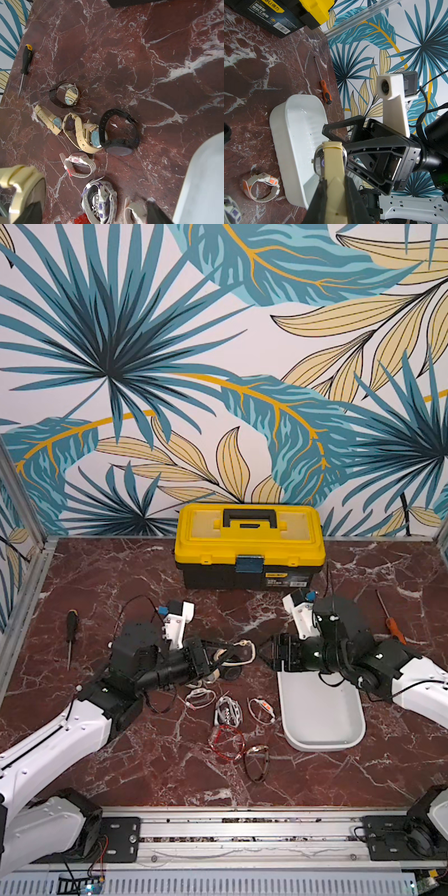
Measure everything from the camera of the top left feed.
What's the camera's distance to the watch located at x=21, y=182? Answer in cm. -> 8.3
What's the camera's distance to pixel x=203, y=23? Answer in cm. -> 25.7
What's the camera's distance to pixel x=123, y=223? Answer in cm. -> 24.0
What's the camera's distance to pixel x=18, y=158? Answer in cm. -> 40.1
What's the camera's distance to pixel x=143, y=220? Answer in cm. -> 20.4
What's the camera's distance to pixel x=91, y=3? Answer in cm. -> 39.1
